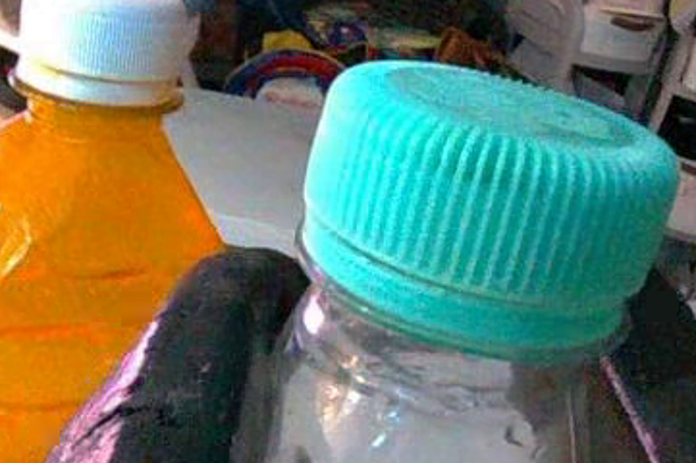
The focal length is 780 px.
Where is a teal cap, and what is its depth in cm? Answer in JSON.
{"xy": [488, 211], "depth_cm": 6.0}
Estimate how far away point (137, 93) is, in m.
0.135
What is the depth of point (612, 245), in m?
0.062
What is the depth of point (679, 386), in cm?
6.6
